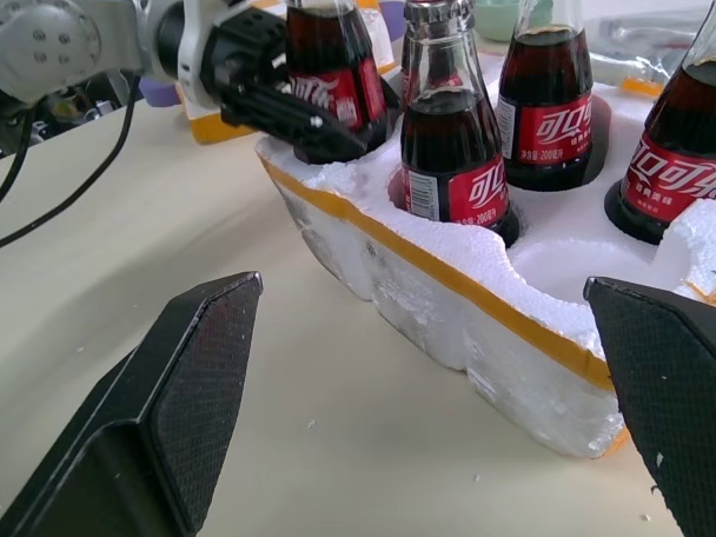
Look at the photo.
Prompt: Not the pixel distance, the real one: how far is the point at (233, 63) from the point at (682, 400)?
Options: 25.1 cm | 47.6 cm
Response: 25.1 cm

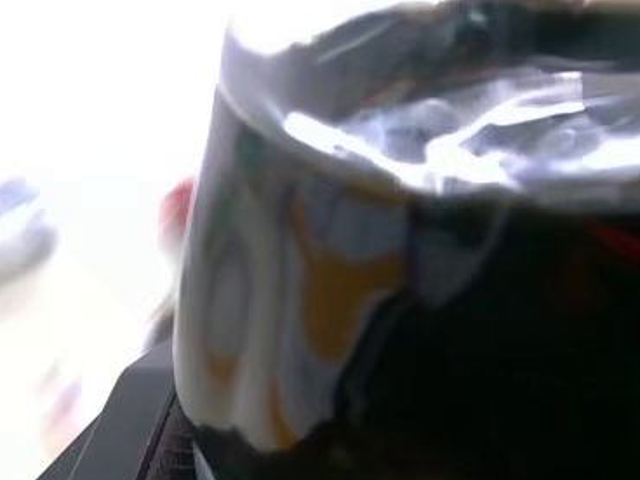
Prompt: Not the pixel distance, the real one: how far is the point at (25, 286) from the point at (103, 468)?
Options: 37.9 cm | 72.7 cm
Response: 37.9 cm

